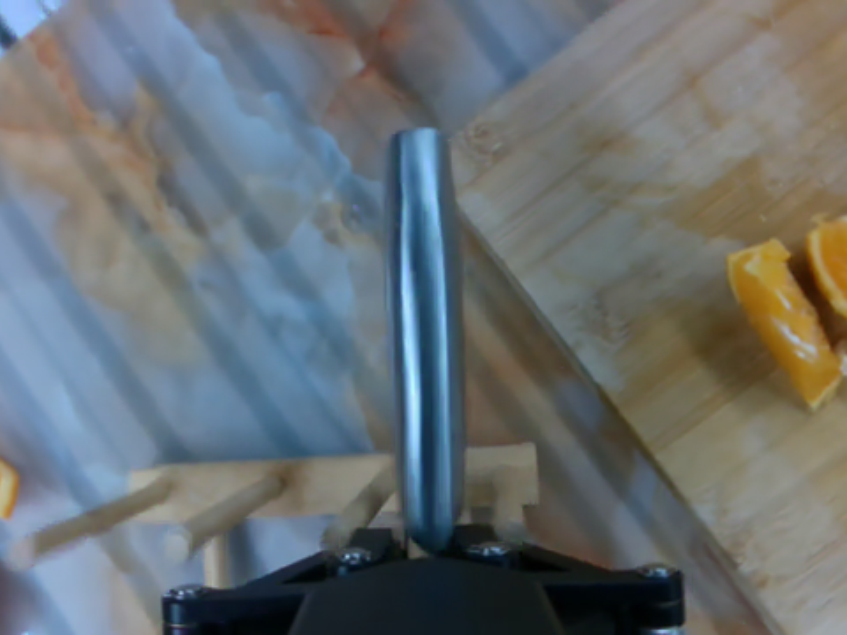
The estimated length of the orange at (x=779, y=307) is 6 cm.
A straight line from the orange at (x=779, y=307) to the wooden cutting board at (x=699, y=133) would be 7 cm long.
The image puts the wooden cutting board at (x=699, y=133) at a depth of 29 cm.
